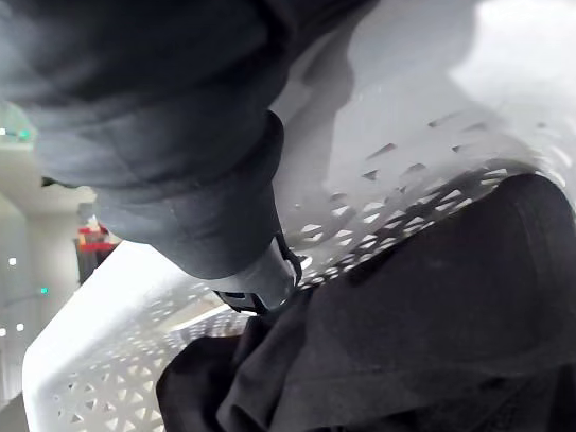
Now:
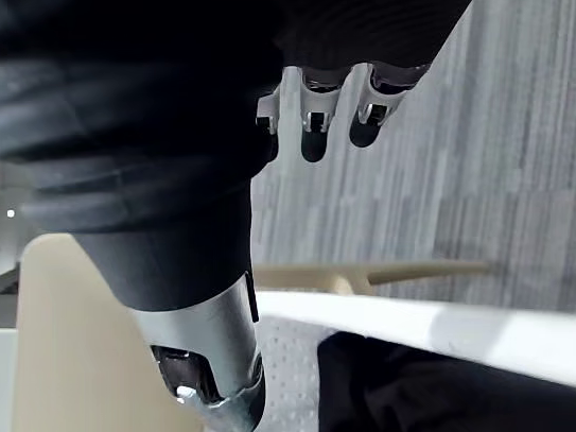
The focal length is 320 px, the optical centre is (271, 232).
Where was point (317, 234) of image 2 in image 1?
hidden
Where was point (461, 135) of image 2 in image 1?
hidden
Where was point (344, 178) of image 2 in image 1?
hidden
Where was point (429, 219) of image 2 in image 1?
hidden
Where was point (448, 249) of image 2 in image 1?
hidden
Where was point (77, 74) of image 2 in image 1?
on the gripper
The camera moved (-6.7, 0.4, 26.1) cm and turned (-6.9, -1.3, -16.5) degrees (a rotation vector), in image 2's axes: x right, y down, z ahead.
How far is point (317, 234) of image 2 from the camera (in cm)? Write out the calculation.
In image 1: hidden, so can't triangulate
Depth ≈ 114.1 cm
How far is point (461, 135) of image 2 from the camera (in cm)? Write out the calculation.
In image 1: hidden, so can't triangulate
Depth ≈ 69.3 cm
